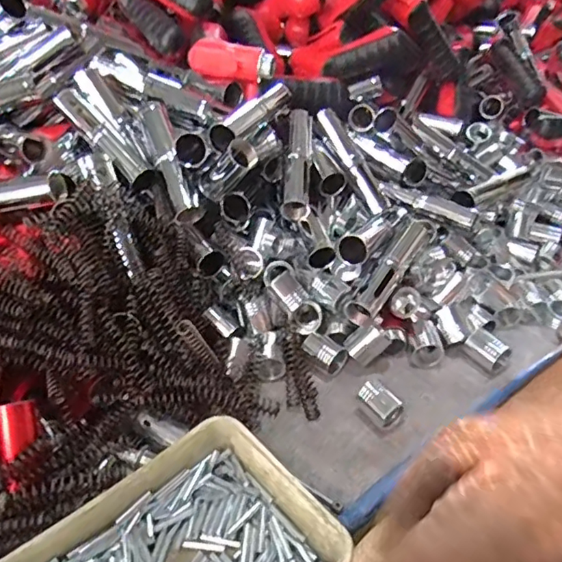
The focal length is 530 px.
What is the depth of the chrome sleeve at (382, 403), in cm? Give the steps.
Edge pixels: (360, 387), (398, 422)
Real size ≈ 4.3 cm
Apparent size = √((398 - 360)² + (422 - 387)²) = 52 px
Distance = focal length · real size / apparent size = 530 · 4.3 / 52 = 43.8 cm
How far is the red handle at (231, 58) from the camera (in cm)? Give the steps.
Edge pixels: (187, 54), (275, 72)
Real size ≈ 9.1 cm
Apparent size = √((275 - 187)² + (72 - 54)²) = 90 px
Distance = focal length · real size / apparent size = 530 · 9.1 / 90 = 53.6 cm
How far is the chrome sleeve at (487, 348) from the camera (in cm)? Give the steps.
Edge pixels: (468, 336), (505, 365)
Real size ≈ 4.3 cm
Apparent size = √((505 - 468)² + (365 - 336)²) = 47 px
Distance = focal length · real size / apparent size = 530 · 4.3 / 47 = 48.5 cm
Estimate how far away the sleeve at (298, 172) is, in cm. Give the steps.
Edge pixels: (299, 109), (294, 222)
Real size ≈ 11.3 cm
Apparent size = √((299 - 294)² + (222 - 109)²) = 113 px
Distance = focal length · real size / apparent size = 530 · 11.3 / 113 = 53.0 cm
